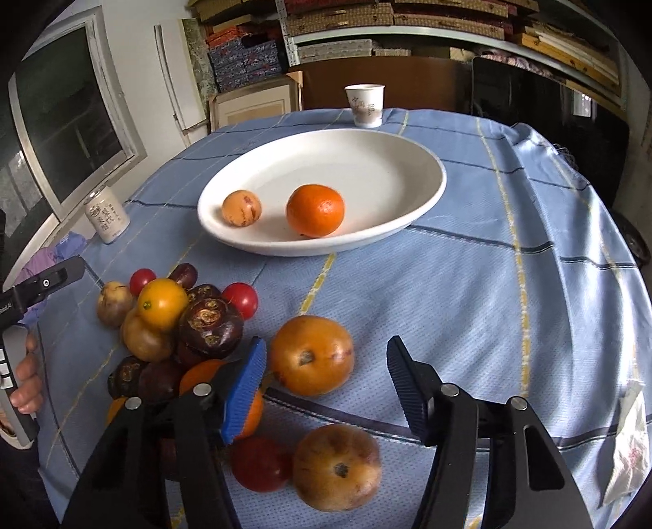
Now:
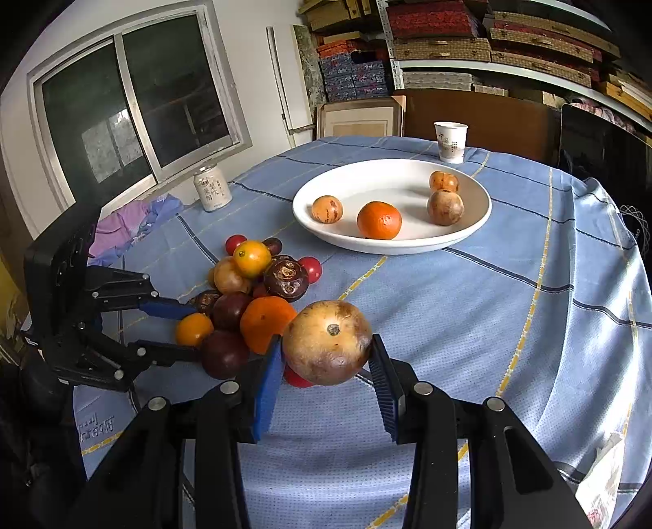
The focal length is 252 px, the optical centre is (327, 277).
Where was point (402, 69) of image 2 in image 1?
[297, 45]
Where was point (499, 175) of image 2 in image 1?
[425, 133]
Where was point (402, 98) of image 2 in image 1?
[298, 74]
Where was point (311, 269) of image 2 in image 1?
[244, 301]
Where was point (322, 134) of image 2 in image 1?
[217, 127]
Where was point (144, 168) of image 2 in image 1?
[44, 209]
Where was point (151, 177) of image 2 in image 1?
[52, 217]
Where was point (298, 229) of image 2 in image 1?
[211, 243]
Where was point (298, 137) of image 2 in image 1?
[193, 136]
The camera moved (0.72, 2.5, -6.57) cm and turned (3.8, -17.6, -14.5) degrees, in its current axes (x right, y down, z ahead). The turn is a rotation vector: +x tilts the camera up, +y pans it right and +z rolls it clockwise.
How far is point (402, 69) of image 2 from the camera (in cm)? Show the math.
Same point in image 1: (297, 45)
Lens distortion: too large to triangulate
Depth ≈ 101.4 cm
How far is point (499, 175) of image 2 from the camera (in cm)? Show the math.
Same point in image 1: (425, 133)
Lens distortion: too large to triangulate
Depth ≈ 37.6 cm
